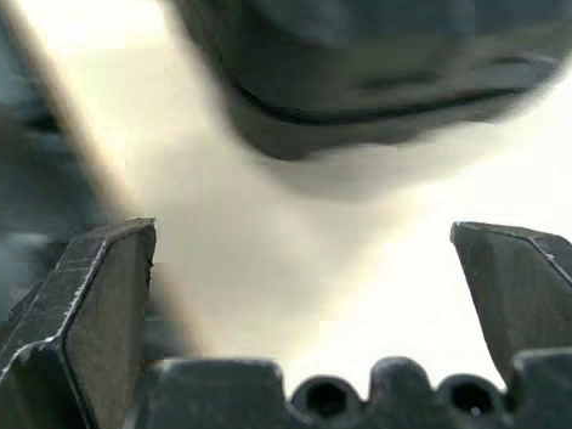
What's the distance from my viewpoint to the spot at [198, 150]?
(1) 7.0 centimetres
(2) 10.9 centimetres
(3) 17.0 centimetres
3
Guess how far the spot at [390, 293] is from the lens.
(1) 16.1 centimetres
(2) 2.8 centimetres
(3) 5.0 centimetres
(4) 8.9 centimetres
1
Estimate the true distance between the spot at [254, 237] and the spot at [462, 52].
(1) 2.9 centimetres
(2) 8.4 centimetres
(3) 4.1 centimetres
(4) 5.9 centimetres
2
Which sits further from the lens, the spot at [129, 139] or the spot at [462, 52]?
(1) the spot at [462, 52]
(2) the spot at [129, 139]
2
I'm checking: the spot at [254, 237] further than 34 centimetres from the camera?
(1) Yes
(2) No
2
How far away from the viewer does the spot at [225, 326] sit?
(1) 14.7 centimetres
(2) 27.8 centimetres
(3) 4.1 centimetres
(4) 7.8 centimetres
1
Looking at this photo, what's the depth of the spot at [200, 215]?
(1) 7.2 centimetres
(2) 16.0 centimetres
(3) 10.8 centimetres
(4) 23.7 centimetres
2
